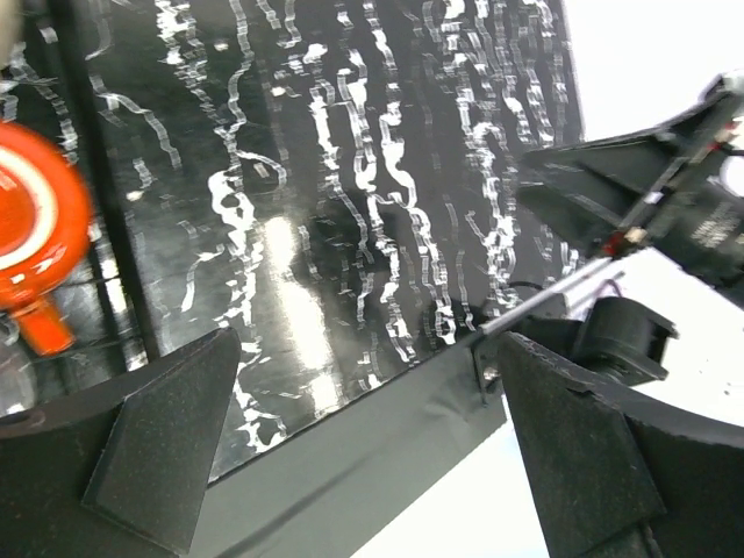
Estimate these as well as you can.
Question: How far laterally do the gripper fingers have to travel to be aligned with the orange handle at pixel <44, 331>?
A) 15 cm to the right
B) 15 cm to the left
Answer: B

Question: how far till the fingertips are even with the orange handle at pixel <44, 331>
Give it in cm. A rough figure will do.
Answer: 3 cm

